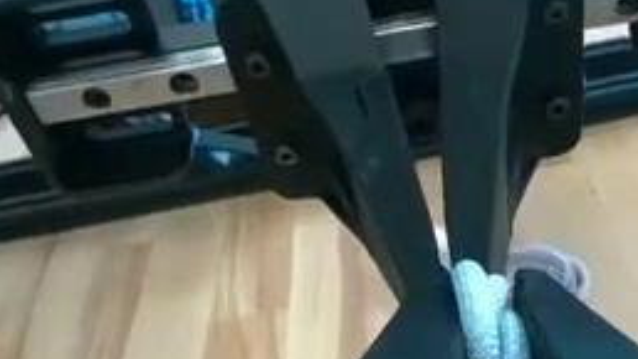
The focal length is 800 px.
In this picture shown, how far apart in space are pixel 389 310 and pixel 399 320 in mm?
319

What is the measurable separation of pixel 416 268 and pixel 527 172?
0.178ft

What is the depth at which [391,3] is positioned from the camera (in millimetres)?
167

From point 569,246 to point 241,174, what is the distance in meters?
0.212

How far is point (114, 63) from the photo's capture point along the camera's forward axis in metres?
0.182

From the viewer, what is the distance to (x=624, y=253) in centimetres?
39.2

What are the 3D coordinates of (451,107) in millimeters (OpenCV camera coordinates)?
(23, -12, 137)

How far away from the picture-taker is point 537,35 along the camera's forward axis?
0.151 m

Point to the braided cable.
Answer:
[490,345]

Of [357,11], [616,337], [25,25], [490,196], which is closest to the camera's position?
[616,337]

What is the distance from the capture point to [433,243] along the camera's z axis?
0.404 ft

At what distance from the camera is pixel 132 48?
0.602ft

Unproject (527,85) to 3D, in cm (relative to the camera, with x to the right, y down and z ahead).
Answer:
(4.1, -1.9, 15.4)

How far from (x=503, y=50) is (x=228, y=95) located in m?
0.069

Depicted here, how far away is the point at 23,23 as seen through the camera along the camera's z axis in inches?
6.86

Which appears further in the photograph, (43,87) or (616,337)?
(43,87)

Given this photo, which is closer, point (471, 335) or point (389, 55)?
point (471, 335)

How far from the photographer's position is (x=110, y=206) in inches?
20.87
